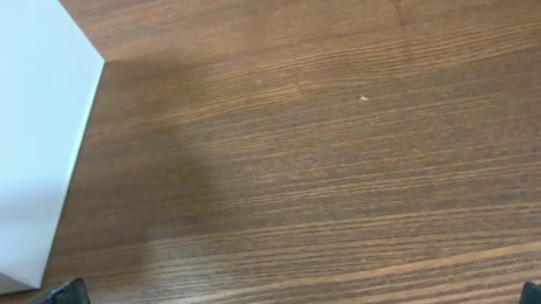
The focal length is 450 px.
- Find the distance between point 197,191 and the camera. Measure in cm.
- 26.6 centimeters
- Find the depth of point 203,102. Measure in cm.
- 30.9 centimeters
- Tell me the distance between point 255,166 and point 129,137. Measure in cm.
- 9.7 centimeters
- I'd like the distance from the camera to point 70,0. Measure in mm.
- 440 millimeters
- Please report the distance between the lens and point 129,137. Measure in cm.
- 30.9 centimeters
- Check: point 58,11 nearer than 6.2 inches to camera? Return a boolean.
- false
